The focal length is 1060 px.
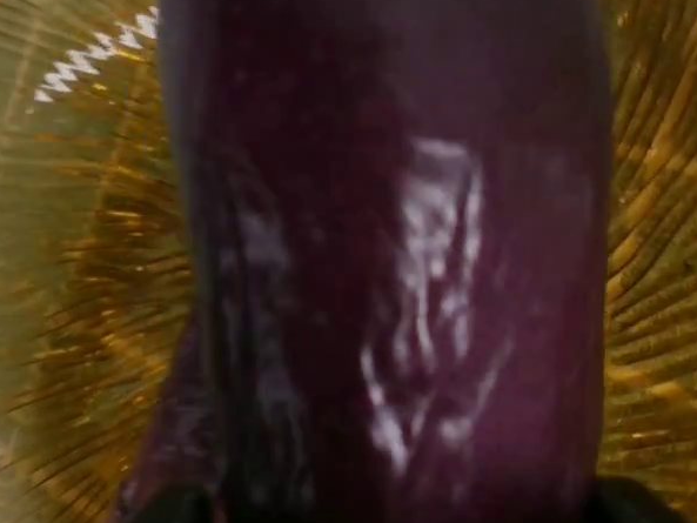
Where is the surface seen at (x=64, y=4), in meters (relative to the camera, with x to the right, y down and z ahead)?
(-0.068, -0.061, 0.257)

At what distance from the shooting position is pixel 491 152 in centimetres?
9.0

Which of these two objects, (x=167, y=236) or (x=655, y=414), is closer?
(x=655, y=414)

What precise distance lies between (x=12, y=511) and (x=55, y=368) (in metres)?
0.04

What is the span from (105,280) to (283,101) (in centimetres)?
19.2

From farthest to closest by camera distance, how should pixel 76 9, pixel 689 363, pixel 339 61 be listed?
1. pixel 76 9
2. pixel 689 363
3. pixel 339 61

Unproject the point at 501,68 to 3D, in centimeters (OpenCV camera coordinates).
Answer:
(1.3, -1.6, 9.0)

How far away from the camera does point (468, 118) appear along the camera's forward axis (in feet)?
0.29

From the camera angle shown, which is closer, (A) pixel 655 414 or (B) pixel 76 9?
(A) pixel 655 414

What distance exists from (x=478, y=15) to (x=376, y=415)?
35mm

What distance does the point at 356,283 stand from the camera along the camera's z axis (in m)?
0.09

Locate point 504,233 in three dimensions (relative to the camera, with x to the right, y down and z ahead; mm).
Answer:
(13, -2, 91)

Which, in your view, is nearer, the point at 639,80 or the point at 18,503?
the point at 639,80

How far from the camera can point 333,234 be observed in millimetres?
90

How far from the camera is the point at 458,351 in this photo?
0.303 ft

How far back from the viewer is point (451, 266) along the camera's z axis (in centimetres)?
9.0

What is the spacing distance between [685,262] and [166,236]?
130 millimetres

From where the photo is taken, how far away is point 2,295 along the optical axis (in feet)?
0.91

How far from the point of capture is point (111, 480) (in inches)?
10.34

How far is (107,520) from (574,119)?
0.655 ft

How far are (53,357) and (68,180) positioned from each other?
0.05 metres

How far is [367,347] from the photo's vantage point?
0.09m

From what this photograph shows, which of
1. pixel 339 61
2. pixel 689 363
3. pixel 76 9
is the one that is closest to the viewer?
pixel 339 61
